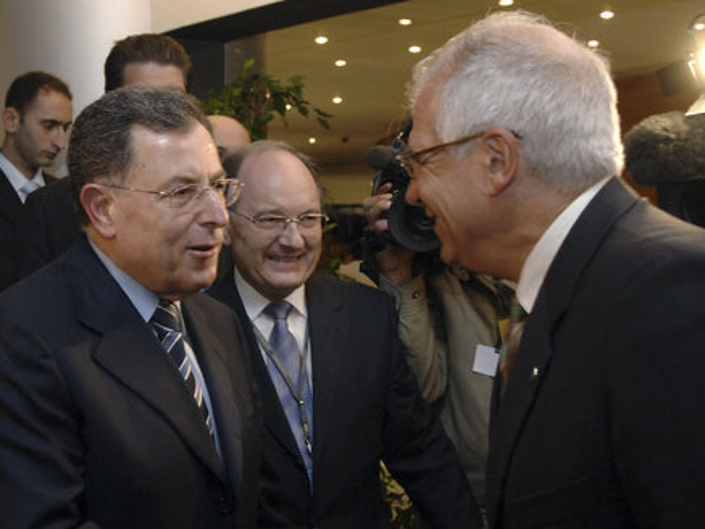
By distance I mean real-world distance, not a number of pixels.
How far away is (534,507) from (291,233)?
132 centimetres

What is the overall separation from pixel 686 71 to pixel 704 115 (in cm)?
25

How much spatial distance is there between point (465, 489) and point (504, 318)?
2.32 ft

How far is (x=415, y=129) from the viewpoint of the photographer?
5.70 ft

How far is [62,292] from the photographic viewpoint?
6.18ft

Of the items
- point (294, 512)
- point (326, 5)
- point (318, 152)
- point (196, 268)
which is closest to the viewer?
point (196, 268)

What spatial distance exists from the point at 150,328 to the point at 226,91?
6.77 ft

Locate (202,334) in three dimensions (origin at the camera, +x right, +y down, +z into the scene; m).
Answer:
(-0.30, 0.14, 2.10)

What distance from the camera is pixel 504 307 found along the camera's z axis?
3177 mm

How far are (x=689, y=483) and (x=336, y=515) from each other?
128cm

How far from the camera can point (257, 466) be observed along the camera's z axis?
2017 millimetres

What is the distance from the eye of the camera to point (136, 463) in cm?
174

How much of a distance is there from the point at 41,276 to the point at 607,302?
3.43ft

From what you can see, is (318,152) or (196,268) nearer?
(196,268)

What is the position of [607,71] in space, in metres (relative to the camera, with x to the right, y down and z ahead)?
(0.38, -0.29, 1.64)

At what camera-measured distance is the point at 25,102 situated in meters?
4.18

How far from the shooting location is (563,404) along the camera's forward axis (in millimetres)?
1411

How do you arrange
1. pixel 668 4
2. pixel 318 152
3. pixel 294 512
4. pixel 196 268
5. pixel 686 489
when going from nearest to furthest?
pixel 686 489 < pixel 196 268 < pixel 294 512 < pixel 668 4 < pixel 318 152

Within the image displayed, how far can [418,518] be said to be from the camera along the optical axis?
3.20 meters

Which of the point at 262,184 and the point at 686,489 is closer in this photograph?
the point at 686,489

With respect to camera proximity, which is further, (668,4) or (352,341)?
(668,4)

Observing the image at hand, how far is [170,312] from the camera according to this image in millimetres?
2032

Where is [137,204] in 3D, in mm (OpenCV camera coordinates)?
(-402, -114, 1957)
